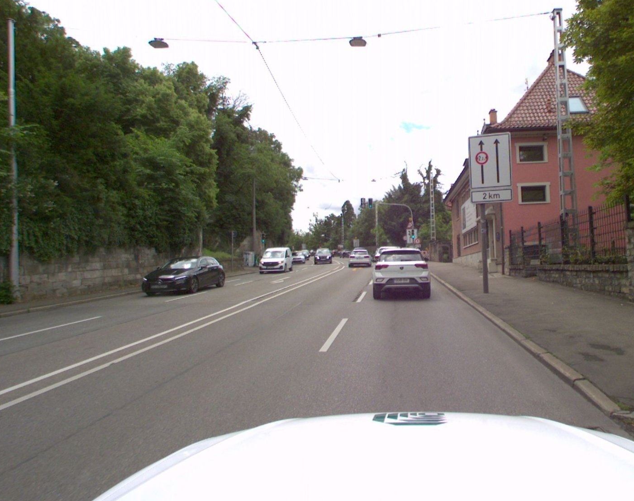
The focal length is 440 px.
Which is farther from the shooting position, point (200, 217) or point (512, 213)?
point (200, 217)

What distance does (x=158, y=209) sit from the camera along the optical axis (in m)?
23.6

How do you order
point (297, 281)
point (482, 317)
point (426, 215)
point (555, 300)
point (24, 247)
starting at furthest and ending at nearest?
point (426, 215) → point (297, 281) → point (24, 247) → point (555, 300) → point (482, 317)

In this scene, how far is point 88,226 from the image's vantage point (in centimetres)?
1887

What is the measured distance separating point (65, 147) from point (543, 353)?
59.8 ft

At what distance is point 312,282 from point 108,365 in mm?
14089

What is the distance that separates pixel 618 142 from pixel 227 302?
11203 mm

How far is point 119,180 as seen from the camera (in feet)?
66.8

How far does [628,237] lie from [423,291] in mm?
5827

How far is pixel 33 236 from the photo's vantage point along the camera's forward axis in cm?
1651

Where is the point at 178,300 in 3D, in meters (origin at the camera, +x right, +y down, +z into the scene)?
(-4.28, 1.59, 15.41)

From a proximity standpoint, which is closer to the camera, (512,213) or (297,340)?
(297,340)

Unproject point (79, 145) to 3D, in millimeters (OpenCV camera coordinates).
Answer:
(-8698, -3930, 18777)

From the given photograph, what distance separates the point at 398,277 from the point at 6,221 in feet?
39.5

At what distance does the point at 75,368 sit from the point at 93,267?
14073 mm

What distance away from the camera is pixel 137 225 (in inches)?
866

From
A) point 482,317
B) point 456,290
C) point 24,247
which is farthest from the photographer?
point 24,247

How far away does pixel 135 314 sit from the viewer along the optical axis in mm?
12409

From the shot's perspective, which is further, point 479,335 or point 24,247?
point 24,247

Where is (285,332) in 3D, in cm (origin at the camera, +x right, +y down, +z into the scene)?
(-50, 150, 842)

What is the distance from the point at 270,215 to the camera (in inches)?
1819

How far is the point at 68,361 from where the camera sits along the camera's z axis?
7144 millimetres

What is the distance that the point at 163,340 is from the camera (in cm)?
827
